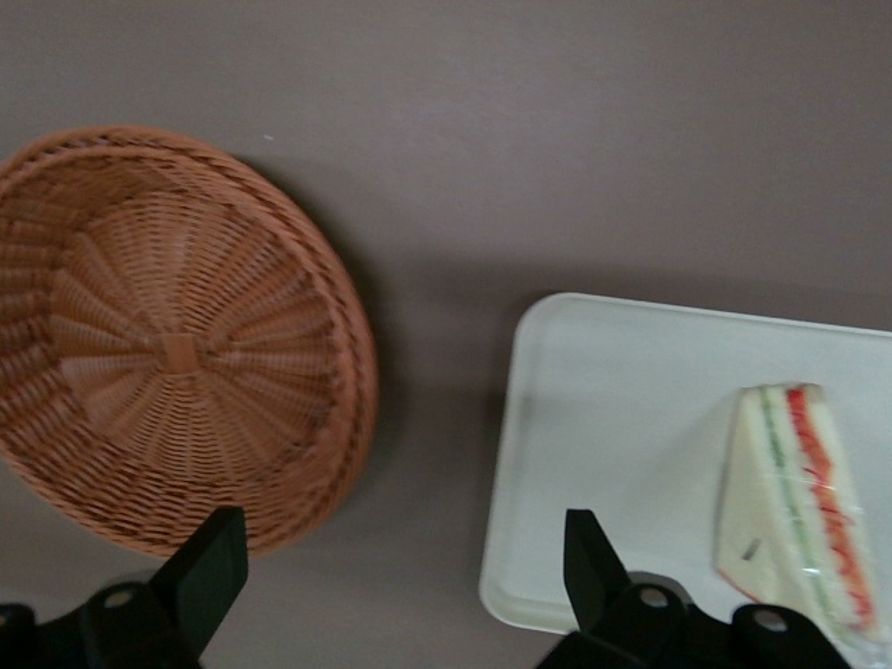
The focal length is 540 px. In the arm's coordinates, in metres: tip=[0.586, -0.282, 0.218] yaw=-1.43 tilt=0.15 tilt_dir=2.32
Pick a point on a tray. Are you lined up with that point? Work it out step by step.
Tray: pixel (612, 418)
Spot straight below the gripper: (468, 339)
Error right in the image ≈ 0.100 m
Error up in the image ≈ -0.055 m
Image right, in the arm's axes = (cos(yaw), sin(yaw)) = (cos(-1.43), sin(-1.43)) = (0.140, -0.990)
Image up, in the arm's axes = (-sin(yaw), cos(yaw)) = (0.990, 0.140)
Move = error right × image right + error up × image up = 0.100 × (0.140, -0.990) + (-0.055) × (0.990, 0.140) = (-0.040, -0.107) m
New position = tip + move = (0.586, -0.282) + (-0.040, -0.107) = (0.546, -0.389) m
Distance to move = √((-0.040)² + (-0.107)²) = 0.114 m
Lined up (within 0.02 m)? 0.114 ≥ 0.02, so no
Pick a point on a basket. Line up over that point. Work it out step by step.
Basket: pixel (181, 351)
Spot straight below the gripper: (468, 339)
Error right in the image ≈ -0.203 m
Error up in the image ≈ -0.010 m
Image right, in the arm's axes = (cos(yaw), sin(yaw)) = (cos(-1.43), sin(-1.43)) = (0.140, -0.990)
Image up, in the arm's axes = (-sin(yaw), cos(yaw)) = (0.990, 0.140)
Move = error right × image right + error up × image up = -0.203 × (0.140, -0.990) + (-0.010) × (0.990, 0.140) = (-0.038, 0.200) m
New position = tip + move = (0.586, -0.282) + (-0.038, 0.200) = (0.548, -0.082) m
Distance to move = √((-0.038)² + 0.200²) = 0.204 m
Lined up to begin with (within 0.02 m)? 0.204 ≥ 0.02, so no
